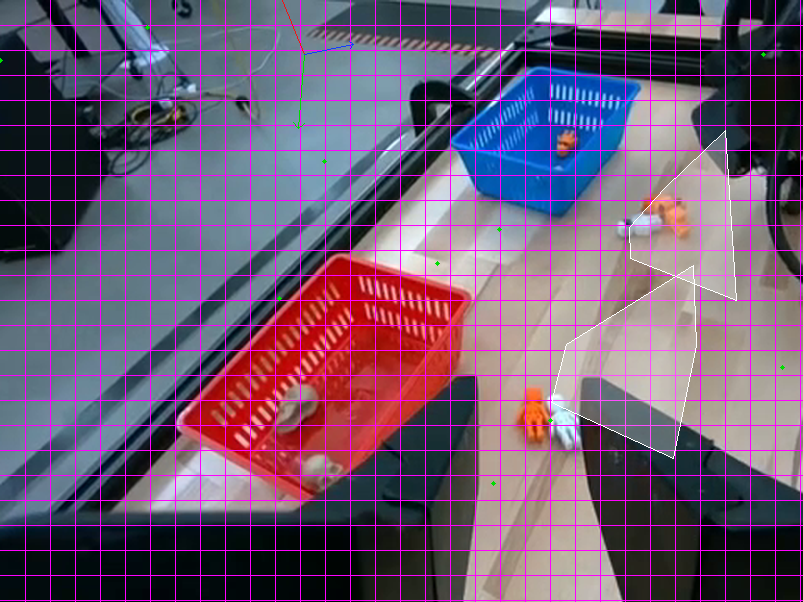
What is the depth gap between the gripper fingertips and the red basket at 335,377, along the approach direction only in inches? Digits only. 9.6
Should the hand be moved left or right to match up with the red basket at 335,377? left
